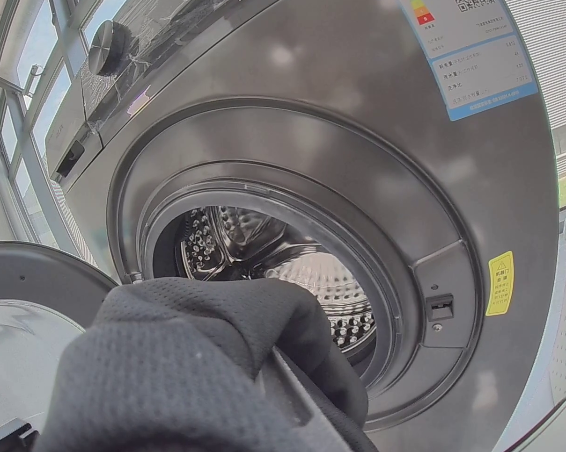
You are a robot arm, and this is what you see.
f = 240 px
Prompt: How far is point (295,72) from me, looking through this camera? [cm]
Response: 14 cm

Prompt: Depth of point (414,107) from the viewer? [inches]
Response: 5 in

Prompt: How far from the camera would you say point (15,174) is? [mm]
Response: 2066 mm

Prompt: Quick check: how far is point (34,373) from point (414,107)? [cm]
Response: 49 cm

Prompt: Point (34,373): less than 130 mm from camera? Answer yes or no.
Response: no

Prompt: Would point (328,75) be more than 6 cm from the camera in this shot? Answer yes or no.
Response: yes

